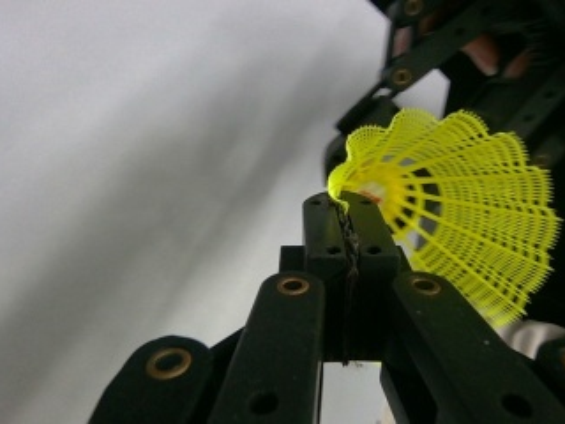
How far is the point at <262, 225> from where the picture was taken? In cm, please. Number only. 25.6
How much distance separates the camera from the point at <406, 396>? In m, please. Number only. 0.071
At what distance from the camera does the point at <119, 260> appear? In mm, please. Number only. 202
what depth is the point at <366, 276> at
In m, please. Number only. 0.083
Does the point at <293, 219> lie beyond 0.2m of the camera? yes
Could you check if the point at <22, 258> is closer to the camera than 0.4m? yes
